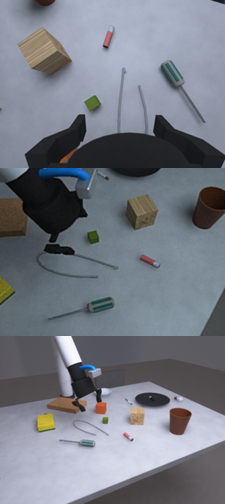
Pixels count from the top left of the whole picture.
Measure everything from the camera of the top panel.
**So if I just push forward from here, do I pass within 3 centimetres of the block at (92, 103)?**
Nope

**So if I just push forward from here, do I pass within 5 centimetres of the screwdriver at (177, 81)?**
Nope

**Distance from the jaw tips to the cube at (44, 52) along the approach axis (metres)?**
Approx. 0.092 metres.

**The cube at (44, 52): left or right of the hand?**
From what I can see, left.

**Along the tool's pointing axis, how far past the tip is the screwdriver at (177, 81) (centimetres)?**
8.7 centimetres.

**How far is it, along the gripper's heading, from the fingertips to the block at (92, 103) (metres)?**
The block at (92, 103) is 0.080 metres ahead.

